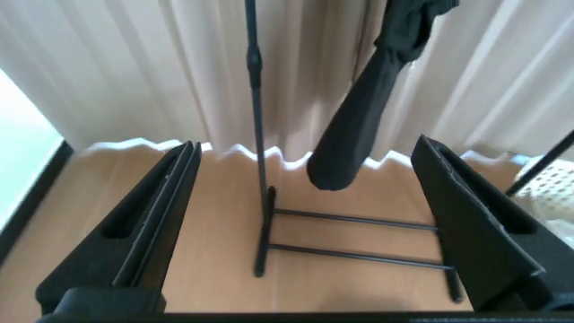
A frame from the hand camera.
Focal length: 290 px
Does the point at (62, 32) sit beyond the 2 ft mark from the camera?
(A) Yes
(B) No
A
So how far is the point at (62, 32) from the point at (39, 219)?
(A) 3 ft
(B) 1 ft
A
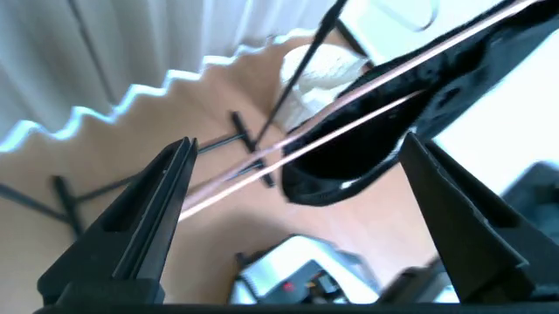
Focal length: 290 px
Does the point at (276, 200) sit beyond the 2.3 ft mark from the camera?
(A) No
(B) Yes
B
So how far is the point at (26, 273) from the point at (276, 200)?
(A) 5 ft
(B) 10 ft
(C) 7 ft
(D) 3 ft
D
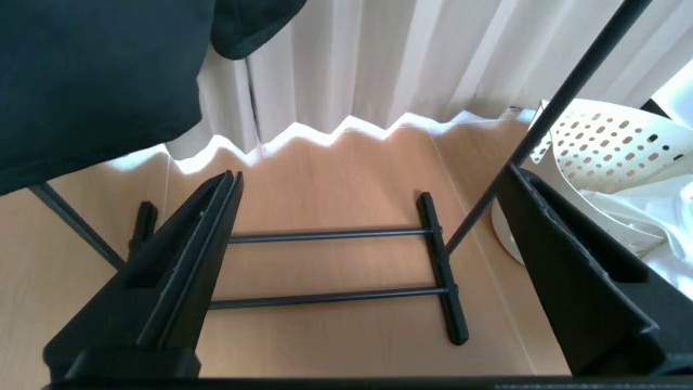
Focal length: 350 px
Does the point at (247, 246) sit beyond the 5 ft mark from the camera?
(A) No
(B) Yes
A
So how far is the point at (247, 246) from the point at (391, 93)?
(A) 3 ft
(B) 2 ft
B
